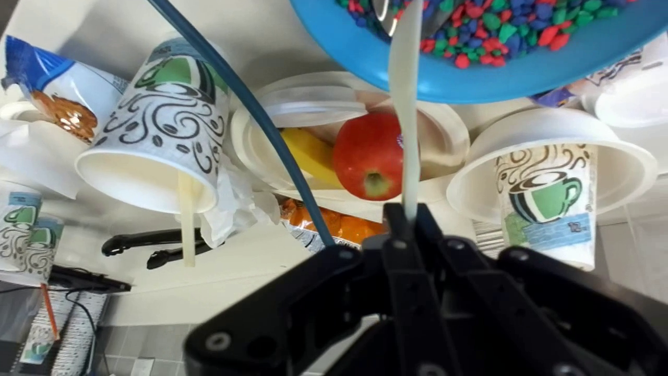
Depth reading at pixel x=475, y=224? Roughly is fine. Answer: 15 inches
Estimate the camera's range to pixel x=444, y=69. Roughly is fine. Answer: 9 inches
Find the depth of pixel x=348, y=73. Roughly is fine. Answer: 11 inches
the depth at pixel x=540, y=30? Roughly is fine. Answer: 8 inches
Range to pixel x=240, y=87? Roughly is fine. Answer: 9 inches
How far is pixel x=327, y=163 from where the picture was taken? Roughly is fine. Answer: 15 inches
